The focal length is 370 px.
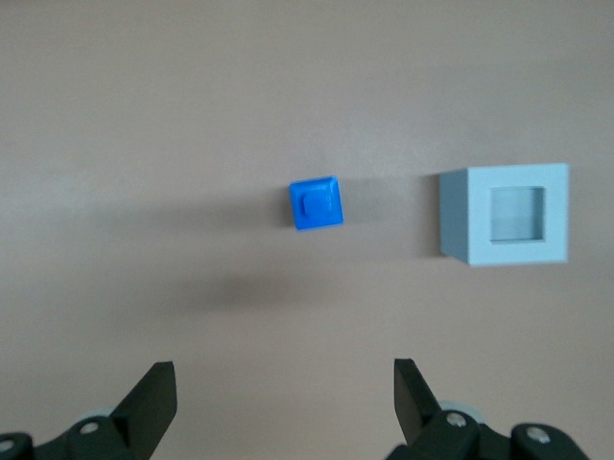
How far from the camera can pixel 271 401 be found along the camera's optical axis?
0.415m

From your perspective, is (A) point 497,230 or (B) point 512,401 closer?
(A) point 497,230

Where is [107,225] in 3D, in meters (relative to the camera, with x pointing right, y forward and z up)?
(-0.222, 0.401, 0.005)

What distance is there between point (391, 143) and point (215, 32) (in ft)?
0.724

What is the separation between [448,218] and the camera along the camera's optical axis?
1.232ft

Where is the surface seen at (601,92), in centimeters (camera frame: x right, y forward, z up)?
(30.7, 38.8, 14.6)

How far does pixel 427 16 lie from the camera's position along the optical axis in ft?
1.260

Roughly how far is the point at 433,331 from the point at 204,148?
0.321 metres

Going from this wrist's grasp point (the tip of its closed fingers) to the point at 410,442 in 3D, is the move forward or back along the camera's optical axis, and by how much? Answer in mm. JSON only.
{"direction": "back", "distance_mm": 42}

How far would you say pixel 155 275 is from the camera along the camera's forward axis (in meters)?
0.405

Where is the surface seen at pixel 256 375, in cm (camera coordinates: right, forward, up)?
(-6.1, 41.3, -16.2)

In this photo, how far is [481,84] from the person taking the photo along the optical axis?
15.31 inches

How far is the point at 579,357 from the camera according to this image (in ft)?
1.344

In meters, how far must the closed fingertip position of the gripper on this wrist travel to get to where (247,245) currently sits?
0.260

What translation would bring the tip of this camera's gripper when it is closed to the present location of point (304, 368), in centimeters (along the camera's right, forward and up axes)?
(0.2, 25.7, -10.1)

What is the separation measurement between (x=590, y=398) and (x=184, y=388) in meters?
0.457

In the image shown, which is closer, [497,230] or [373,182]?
[497,230]

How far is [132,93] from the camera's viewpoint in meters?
0.388

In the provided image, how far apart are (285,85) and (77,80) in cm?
22.0

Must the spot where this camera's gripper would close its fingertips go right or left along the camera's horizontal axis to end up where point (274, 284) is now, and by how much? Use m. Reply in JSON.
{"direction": "left", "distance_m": 0.030}

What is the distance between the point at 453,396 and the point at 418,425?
1.183 feet

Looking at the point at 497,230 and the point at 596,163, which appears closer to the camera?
the point at 497,230

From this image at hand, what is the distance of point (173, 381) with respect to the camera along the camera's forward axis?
0.453ft

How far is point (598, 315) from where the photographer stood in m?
0.407

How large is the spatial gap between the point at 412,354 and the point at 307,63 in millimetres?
336
